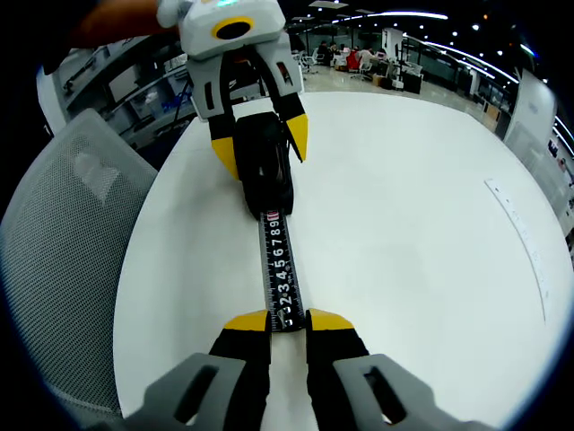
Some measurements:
Estimate the distance from the camera to the point at (293, 224). I need it in meters. Reply in plain English.
0.179 m or so.
Estimate the distance from the camera to the point at (360, 257). I need it in meters. Reply in plain English.
0.153 m or so.
Estimate the distance from the camera to the case at pixel (267, 165). I need it in meters. Reply in plain English.
0.149 m or so.
Estimate the distance from the camera to the point at (250, 303). I need it in meters. Reply in plain English.
0.137 m or so.
Estimate the distance from the camera to the point at (310, 236). I need it in meters. Reply in plain English.
0.170 m or so.
Estimate the distance from the camera to the point at (184, 185). I need it in meters. Reply in plain English.
0.239 m or so.
